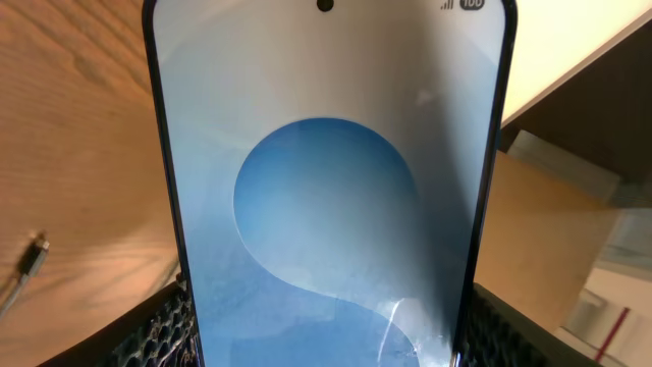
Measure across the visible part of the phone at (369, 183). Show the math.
Physical size ≈ 7.6 cm
Edges: (168, 183), (488, 183)
Size in the image = 488 − 168 = 320 px
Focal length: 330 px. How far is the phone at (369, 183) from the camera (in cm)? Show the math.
Depth = focal length × physical size / size in the image = 330 × 7.6 / 320 = 7.8 cm
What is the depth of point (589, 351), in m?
2.416
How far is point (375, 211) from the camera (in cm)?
8.2
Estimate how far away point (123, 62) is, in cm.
24.9
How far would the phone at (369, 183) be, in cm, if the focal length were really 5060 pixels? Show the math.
Depth = focal length × physical size / size in the image = 5060 × 7.6 / 320 = 120.2 cm
